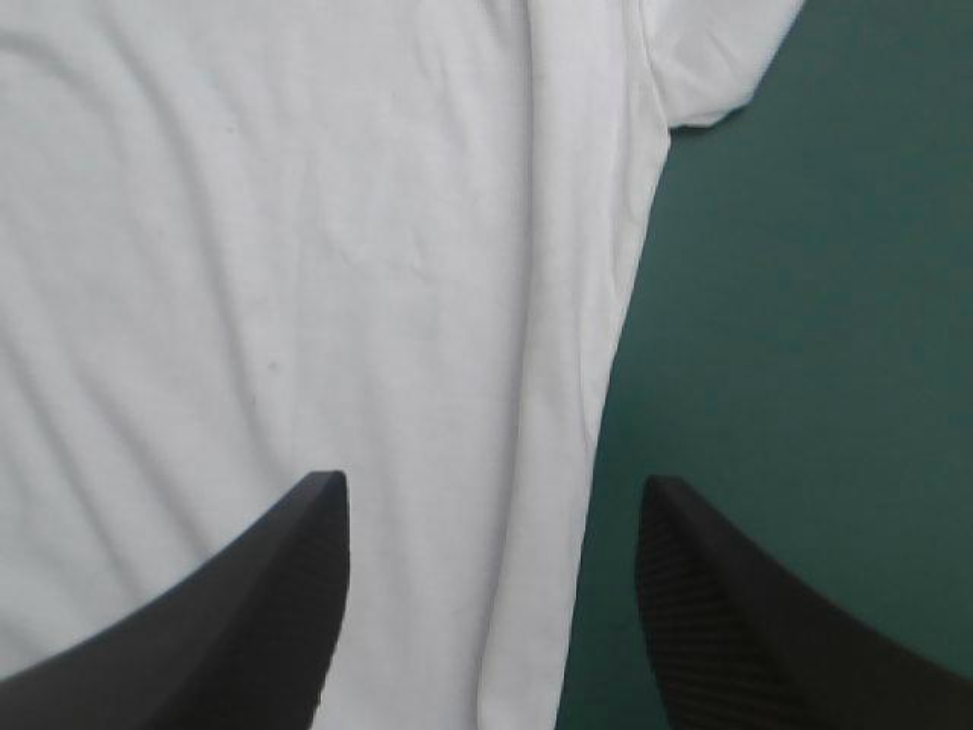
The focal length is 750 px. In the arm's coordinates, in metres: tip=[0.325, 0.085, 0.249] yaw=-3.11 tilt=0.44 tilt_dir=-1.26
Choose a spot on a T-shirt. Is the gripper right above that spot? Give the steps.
T-shirt: at (315, 234)
Where the gripper would land: (539, 444)
Gap right in the picture ≈ -0.091 m
Gap up in the picture ≈ 0.079 m
Picture right, in the arm's axes = (cos(yaw), sin(yaw)) = (cos(-3.11), sin(-3.11)) = (-1.000, -0.032)
Picture up, in the arm's axes = (-sin(yaw), cos(yaw)) = (0.032, -1.000)
Move = gap right · picture right + gap up · picture up = -0.091 · (-1.000, -0.032) + 0.079 · (0.032, -1.000) = (0.094, -0.076) m
New position = tip + move = (0.325, 0.085) + (0.094, -0.076) = (0.419, 0.009) m
Length of the move = √(0.094² + (-0.076)²) = 0.121 m
Lined up (within 0.02 m)? 0.121 ≥ 0.02, so no
